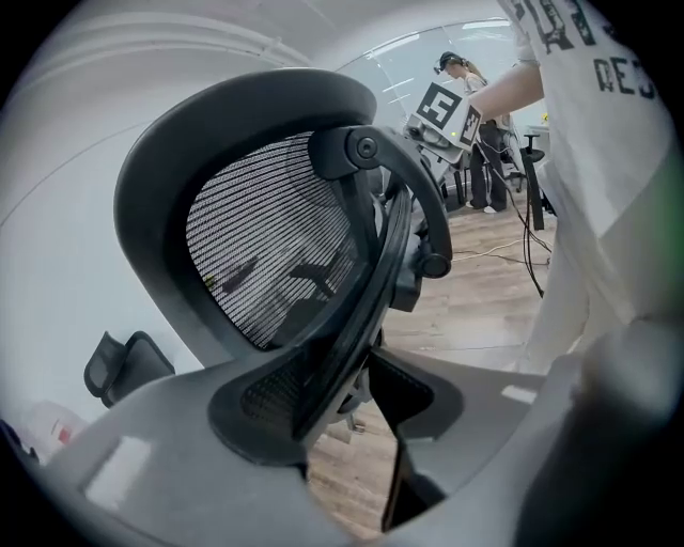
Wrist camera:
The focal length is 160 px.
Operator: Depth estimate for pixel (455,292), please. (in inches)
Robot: about 39.3 in
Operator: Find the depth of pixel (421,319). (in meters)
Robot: about 1.031 m
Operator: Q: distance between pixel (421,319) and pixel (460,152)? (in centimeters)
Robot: about 109.0 cm
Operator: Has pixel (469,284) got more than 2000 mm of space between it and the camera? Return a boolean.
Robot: false
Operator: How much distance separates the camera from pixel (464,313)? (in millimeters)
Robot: about 847 mm
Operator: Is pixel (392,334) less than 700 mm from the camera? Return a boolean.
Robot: false
